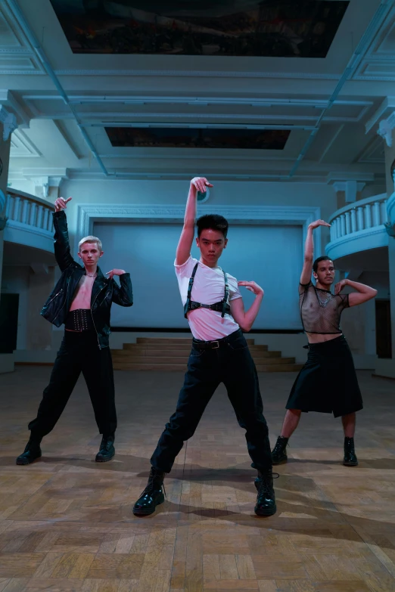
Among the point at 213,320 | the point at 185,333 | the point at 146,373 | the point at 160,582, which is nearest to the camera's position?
the point at 160,582

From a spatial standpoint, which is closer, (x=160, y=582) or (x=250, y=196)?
(x=160, y=582)

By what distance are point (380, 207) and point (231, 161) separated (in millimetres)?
5387

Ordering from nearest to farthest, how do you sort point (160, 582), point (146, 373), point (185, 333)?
point (160, 582), point (146, 373), point (185, 333)

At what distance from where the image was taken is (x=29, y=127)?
1144cm

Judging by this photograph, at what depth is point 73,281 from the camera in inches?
125

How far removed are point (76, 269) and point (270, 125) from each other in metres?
9.07

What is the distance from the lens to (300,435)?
160 inches

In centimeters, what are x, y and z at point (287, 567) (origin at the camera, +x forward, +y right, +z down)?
(165, 35, 106)

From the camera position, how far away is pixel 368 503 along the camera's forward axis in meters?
2.34

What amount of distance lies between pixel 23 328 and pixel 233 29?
10.8m

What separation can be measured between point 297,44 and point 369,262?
6.32 metres

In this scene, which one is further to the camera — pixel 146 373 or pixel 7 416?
pixel 146 373

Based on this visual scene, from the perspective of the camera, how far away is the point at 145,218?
14.6 meters

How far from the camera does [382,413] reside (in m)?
5.23

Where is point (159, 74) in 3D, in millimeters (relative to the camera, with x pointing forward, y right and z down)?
(9320, -840, -4874)

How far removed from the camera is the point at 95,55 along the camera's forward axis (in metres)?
8.93

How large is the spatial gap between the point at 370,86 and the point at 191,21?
4210mm

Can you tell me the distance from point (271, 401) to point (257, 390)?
4.03 metres

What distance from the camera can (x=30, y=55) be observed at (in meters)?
8.78

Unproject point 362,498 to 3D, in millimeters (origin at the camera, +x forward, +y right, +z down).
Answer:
(2404, 933, 1150)

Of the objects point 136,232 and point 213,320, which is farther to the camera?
point 136,232

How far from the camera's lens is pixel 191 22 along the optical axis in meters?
8.20
